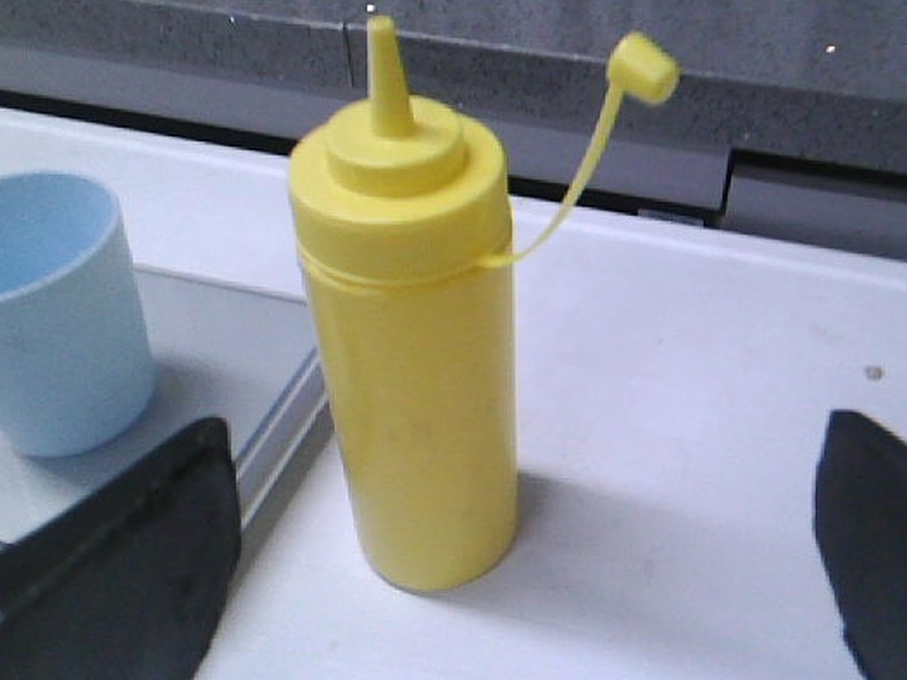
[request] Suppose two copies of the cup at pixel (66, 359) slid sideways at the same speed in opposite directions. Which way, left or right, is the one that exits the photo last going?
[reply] Right.
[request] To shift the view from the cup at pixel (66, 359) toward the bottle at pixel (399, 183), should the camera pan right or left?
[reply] Right.
